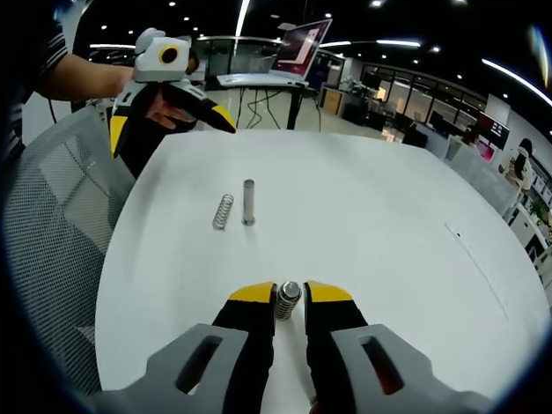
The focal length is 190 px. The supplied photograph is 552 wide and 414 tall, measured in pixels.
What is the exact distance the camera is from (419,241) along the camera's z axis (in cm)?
22.9

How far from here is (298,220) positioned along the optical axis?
24.2 cm

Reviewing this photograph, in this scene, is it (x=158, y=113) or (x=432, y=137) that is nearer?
(x=158, y=113)

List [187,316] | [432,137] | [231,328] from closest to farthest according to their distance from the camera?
[231,328] → [187,316] → [432,137]

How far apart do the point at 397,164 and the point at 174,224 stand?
584mm

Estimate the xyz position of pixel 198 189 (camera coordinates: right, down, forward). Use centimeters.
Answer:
(-11.8, -2.6, 26.8)

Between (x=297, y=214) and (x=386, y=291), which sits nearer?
(x=386, y=291)

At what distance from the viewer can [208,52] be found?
147.02 inches

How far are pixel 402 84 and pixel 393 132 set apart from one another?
1664 mm

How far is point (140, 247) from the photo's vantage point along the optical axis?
0.174 meters

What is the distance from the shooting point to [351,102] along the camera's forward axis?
414.8 cm

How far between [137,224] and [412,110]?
19.439 feet

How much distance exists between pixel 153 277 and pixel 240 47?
19.528 ft

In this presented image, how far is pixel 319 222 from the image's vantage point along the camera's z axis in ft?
0.800

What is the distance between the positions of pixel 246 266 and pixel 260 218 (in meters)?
0.072

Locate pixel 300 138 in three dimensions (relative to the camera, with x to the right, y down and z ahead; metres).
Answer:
(0.067, -0.189, 0.492)

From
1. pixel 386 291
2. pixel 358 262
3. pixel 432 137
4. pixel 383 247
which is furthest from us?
pixel 432 137

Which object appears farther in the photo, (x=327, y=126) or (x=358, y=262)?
(x=327, y=126)

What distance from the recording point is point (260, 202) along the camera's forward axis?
0.263 meters

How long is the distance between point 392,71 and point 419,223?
20.834 ft

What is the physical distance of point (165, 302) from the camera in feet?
0.445

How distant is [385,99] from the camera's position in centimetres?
432.5

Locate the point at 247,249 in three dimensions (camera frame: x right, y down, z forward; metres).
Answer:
(-0.031, 0.046, 0.199)
